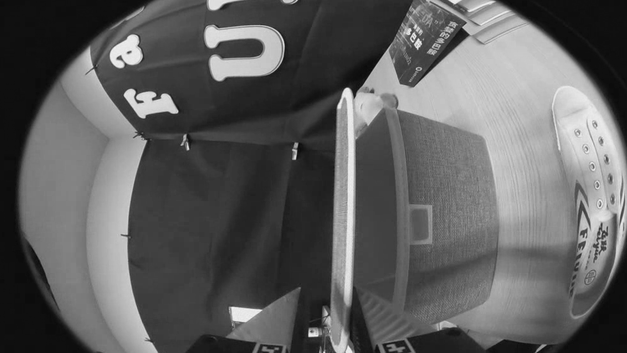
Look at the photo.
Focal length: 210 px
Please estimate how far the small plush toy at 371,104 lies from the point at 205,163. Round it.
Around 1.03 m.

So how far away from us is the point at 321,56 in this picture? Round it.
The camera is 0.68 m from the point at 321,56.

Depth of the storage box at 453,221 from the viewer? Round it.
I'd say 0.18 m.

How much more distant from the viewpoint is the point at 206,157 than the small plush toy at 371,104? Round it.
It's 0.63 m deeper.

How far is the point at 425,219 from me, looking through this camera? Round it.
I'd say 0.17 m.

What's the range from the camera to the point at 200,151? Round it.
Looks like 1.19 m.

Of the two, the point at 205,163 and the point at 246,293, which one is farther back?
That would be the point at 205,163.

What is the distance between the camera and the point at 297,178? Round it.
1.17 m from the camera.

